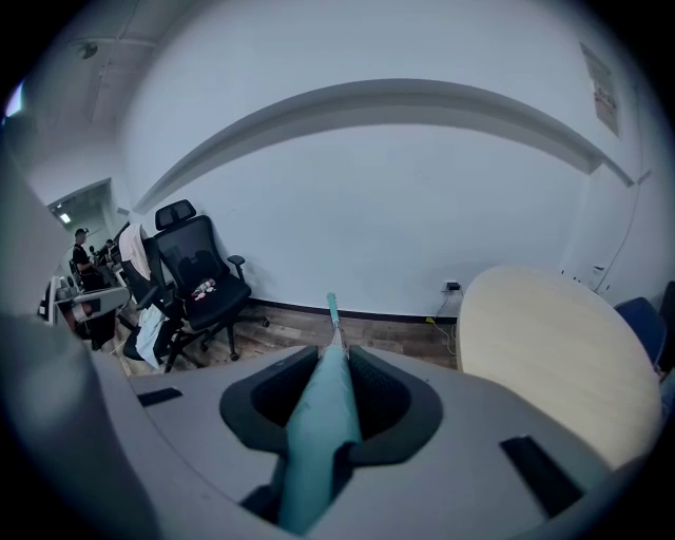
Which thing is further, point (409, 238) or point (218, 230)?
point (218, 230)

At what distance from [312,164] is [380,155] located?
1.186 ft

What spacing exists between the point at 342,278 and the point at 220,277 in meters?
1.107

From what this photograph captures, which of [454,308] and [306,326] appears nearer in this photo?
[454,308]

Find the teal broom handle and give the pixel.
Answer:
(322, 422)

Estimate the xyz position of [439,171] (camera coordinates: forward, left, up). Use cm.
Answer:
(64.3, -51.6, 48.8)

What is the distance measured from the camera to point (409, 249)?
0.909 meters

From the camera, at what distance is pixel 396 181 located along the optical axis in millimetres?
730

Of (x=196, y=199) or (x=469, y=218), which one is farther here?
(x=196, y=199)

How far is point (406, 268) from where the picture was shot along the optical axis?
982mm

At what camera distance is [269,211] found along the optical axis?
99.0cm

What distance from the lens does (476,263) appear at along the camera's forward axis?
0.832 m

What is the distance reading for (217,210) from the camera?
108.2 cm

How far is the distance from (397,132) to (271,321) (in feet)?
5.493

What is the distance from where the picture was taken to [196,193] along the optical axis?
3.395 ft

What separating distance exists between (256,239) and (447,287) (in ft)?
4.723

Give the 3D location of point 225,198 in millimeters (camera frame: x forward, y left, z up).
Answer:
(1011, 856, 533)

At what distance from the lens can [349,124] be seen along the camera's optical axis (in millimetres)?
628
